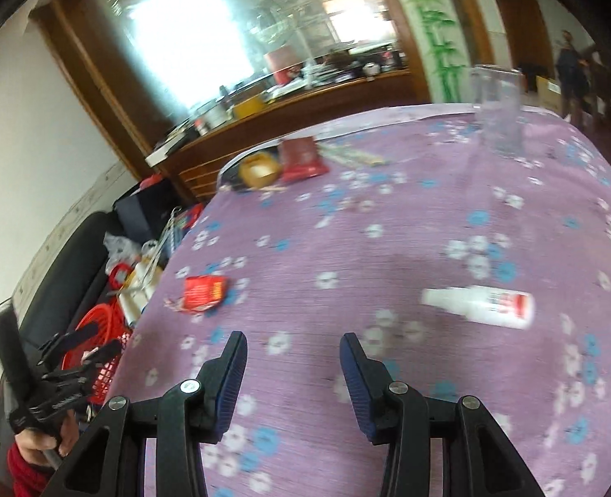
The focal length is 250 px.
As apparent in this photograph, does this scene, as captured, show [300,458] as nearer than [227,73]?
Yes

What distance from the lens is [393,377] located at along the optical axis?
0.172m

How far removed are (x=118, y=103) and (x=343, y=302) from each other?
138.6 centimetres

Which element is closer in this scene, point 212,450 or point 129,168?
point 212,450

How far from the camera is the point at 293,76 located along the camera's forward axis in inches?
30.16

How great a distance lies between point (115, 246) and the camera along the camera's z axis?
0.950m

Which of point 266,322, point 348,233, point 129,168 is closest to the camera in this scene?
point 266,322

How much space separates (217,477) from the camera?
0.478 feet

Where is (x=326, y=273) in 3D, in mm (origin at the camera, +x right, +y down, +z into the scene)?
(23, 27, 276)

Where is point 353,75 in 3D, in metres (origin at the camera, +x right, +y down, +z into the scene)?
(0.146, -0.517, 0.618)

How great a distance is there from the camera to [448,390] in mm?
146

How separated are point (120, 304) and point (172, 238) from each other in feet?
1.248

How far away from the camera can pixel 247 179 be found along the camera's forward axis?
0.466m

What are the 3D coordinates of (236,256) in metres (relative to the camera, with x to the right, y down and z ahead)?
(-0.100, 0.012, 0.360)

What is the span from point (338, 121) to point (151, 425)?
657mm

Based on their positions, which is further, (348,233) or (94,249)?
(94,249)

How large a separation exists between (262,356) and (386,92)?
0.755 m

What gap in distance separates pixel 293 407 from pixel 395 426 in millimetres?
151

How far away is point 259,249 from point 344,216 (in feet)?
0.407

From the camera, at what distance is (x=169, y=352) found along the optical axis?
10.76 inches

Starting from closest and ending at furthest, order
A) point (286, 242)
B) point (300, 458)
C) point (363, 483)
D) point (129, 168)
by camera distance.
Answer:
point (363, 483) → point (300, 458) → point (286, 242) → point (129, 168)

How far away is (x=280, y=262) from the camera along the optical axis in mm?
315

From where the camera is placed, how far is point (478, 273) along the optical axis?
20.2 cm
